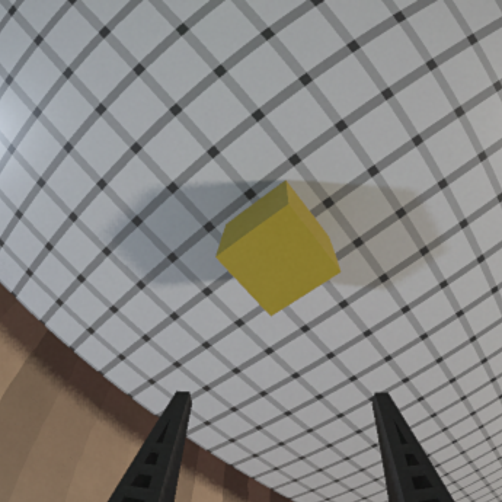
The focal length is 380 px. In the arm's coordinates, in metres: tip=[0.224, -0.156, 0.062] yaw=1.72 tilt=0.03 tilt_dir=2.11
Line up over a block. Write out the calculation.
Block: at (277, 249)
Going straight down, the gripper lands at: (278, 277)
Error right in the image ≈ -0.001 m
Error up in the image ≈ 0.016 m
Image right, in the arm's axes = (cos(yaw), sin(yaw)) = (cos(1.72), sin(1.72)) = (-0.149, 0.989)
Image up, in the arm's axes = (-sin(yaw), cos(yaw)) = (-0.989, -0.149)
Move = error right * image right + error up * image up = -0.001 * (-0.149, 0.989) + 0.016 * (-0.989, -0.149) = (-0.016, -0.003) m
New position = tip + move = (0.224, -0.156) + (-0.016, -0.003) = (0.208, -0.159) m
Distance to move = sqrt((-0.016)^2 + (-0.003)^2) = 0.016 m
Lined up before the move (within 0.02 m)? 0.016 < 0.02, so yes
